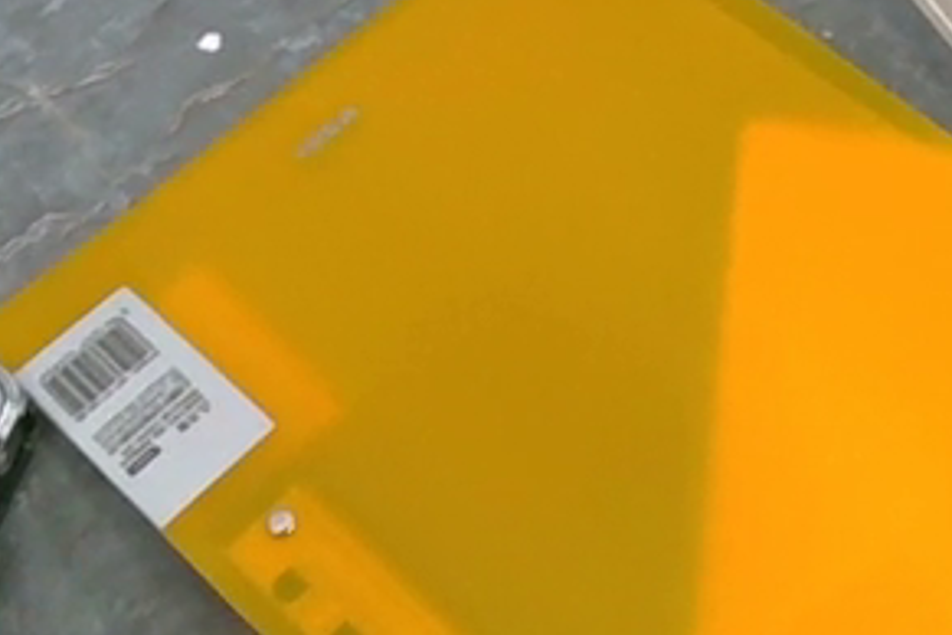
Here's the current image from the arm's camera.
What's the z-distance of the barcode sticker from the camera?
15.4 inches
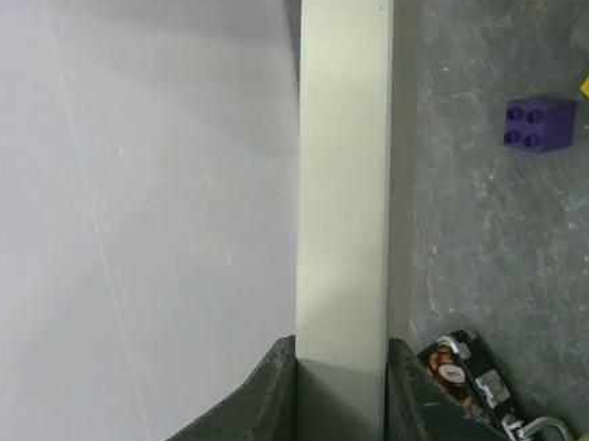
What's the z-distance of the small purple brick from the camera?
15.2 inches
